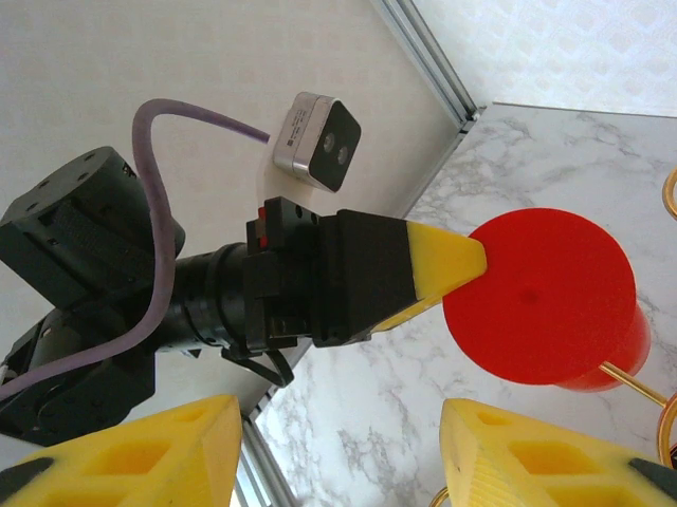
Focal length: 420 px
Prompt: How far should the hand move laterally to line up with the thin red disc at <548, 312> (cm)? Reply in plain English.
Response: The left/right gap between the gripper fingers and the thin red disc at <548, 312> measures 8 cm right.

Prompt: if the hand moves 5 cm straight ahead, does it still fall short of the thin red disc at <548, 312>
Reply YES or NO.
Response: YES

